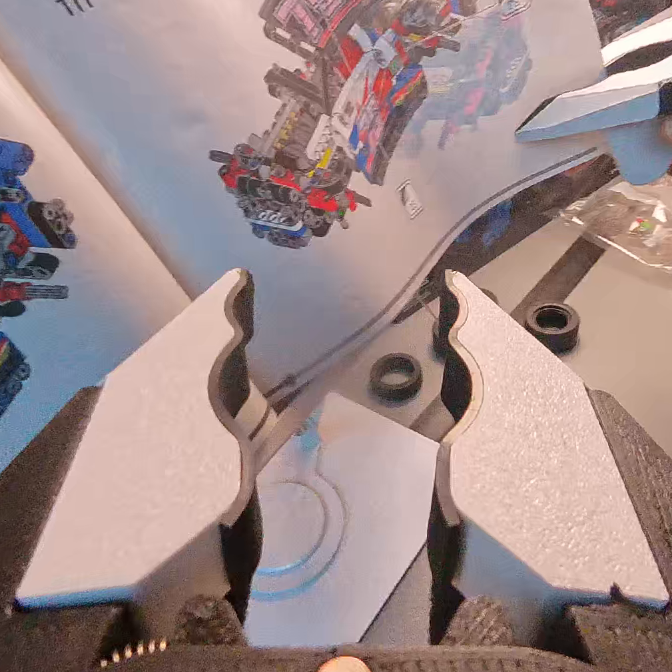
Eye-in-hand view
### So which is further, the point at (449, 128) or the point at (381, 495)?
the point at (381, 495)

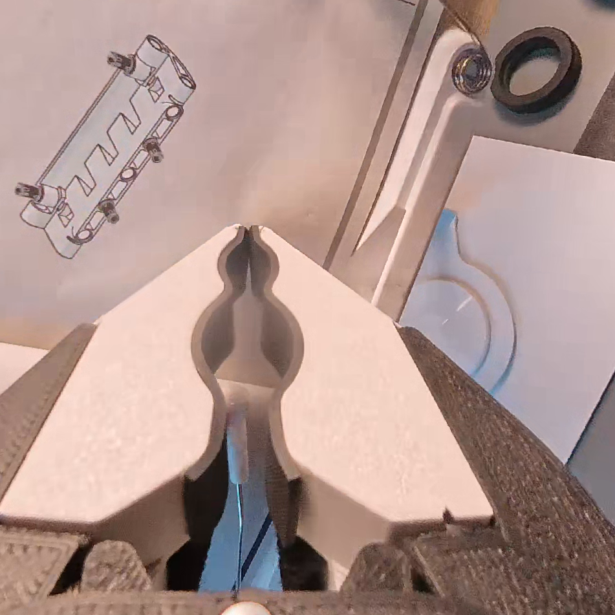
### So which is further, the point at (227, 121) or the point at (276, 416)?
the point at (227, 121)

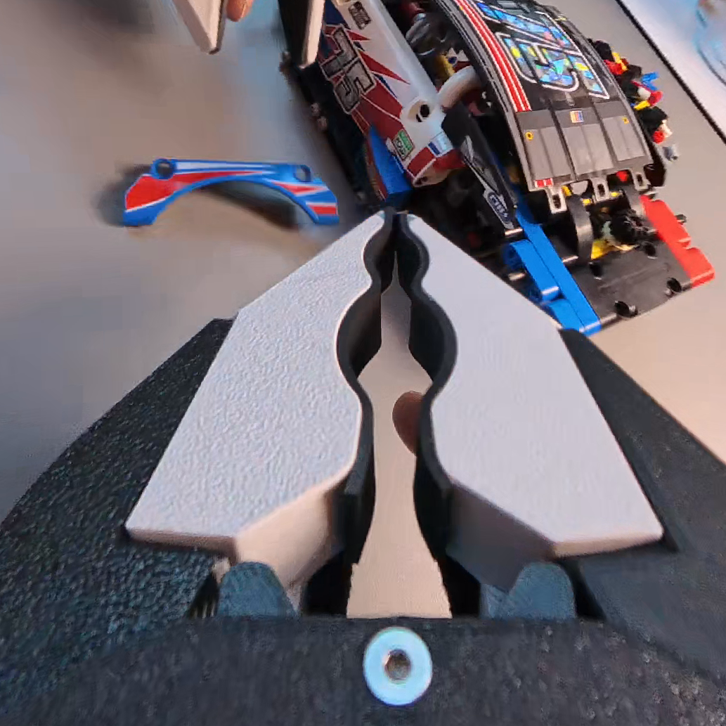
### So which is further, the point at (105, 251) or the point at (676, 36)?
the point at (676, 36)

